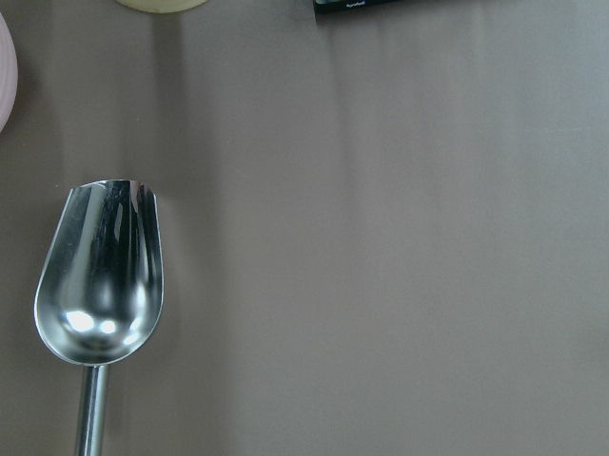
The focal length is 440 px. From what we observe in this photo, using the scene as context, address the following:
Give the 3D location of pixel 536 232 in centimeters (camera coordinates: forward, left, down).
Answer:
(37.1, -19.5, 0.5)

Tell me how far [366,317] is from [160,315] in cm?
17.4

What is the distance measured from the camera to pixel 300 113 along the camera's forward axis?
37.1cm

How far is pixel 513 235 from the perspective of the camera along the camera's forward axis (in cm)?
37.1

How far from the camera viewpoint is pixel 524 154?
1.218ft

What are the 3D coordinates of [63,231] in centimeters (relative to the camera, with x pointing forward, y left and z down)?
(34.6, 19.1, 0.4)

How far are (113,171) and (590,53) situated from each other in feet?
1.363

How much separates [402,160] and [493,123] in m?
0.082

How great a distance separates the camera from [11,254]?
0.370 meters

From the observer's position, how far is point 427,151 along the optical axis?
1.218 feet

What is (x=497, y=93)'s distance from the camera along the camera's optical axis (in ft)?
1.217

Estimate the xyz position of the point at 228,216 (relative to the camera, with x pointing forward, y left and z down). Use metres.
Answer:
(0.371, 0.065, -0.009)

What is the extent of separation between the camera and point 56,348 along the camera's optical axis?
32.5 centimetres

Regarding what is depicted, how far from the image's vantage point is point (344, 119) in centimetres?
37.1

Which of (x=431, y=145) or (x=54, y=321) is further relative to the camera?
(x=431, y=145)

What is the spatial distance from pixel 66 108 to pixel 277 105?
178mm

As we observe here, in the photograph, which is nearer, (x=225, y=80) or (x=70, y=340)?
(x=70, y=340)

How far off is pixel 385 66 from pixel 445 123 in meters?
0.070

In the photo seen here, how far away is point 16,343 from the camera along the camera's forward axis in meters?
0.369

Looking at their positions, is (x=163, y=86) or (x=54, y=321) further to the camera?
(x=163, y=86)

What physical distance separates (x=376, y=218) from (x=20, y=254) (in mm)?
301
